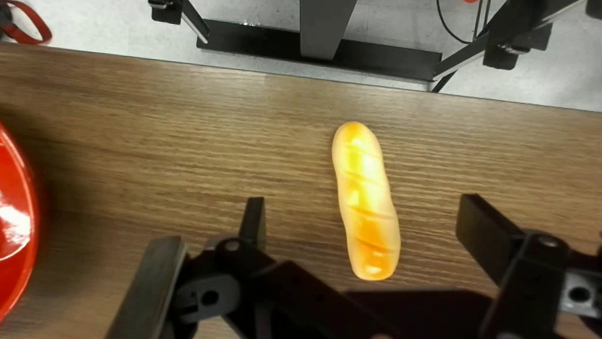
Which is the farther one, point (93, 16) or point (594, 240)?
point (93, 16)

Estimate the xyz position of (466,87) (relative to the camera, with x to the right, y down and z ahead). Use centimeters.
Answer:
(45.5, -22.6, 98.1)

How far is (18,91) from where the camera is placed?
25.9cm

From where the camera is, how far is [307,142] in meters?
0.256

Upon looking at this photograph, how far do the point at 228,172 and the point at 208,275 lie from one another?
0.154 m

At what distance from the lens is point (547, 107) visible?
248 millimetres

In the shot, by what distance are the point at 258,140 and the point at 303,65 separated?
0.751 metres

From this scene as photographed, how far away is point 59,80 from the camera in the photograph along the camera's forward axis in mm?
258

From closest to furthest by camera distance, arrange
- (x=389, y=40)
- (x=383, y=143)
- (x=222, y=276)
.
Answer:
1. (x=222, y=276)
2. (x=383, y=143)
3. (x=389, y=40)

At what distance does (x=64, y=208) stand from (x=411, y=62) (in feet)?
2.850

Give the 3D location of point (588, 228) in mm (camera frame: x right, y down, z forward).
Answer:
(204, 42, 253)

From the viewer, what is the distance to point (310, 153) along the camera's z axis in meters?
0.256

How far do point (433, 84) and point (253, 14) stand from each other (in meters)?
0.528

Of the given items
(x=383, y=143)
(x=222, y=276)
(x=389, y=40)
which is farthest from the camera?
(x=389, y=40)

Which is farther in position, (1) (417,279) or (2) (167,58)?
(2) (167,58)

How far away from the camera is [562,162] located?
25.0 centimetres

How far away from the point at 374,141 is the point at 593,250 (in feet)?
0.582

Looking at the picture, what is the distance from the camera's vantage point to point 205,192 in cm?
26.1

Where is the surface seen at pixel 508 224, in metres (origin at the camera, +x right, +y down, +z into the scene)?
(0.075, 0.020, 0.129)

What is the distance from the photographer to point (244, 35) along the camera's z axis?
92.5 centimetres

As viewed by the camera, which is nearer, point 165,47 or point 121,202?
point 121,202

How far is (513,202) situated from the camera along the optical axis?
0.829ft
